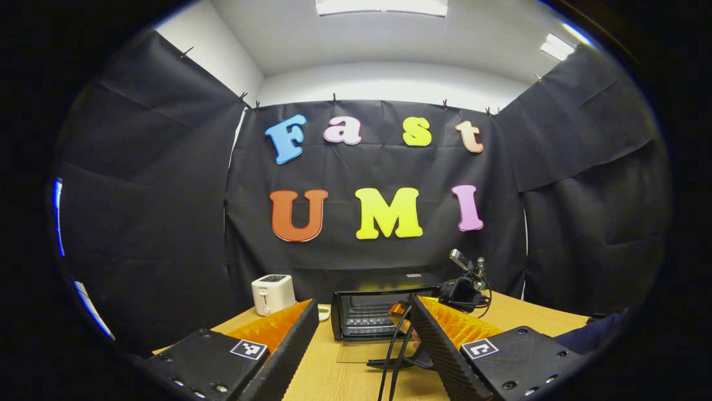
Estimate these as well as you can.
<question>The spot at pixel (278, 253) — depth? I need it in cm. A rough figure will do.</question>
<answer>93</answer>
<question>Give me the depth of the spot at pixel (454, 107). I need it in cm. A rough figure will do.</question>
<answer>119</answer>
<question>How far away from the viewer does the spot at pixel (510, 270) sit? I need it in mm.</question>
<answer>841</answer>
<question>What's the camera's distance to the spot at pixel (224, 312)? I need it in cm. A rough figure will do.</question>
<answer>72</answer>
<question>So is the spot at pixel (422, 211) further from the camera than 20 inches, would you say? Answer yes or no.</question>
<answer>Yes</answer>
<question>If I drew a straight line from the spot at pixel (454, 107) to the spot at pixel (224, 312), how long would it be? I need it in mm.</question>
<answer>1995</answer>
